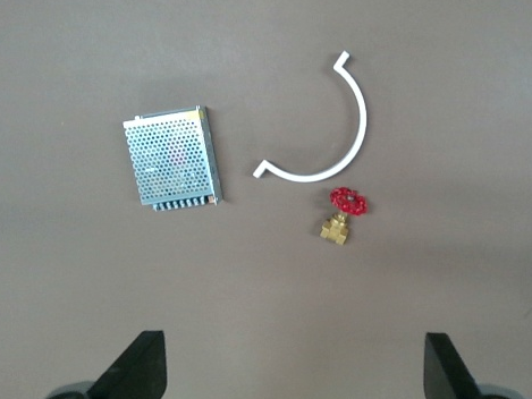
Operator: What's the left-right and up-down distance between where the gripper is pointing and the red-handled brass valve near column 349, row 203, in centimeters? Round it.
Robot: 5 centimetres right and 1 centimetre up.
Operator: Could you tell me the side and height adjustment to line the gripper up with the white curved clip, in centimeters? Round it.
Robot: I'd say 6 centimetres left and 6 centimetres up.
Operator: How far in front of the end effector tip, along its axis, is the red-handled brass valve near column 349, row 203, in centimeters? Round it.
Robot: That'd be 41 centimetres.
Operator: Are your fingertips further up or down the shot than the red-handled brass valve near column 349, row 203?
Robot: The fingertips are further down in the shot.
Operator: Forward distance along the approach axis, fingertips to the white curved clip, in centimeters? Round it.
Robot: 42 centimetres more.
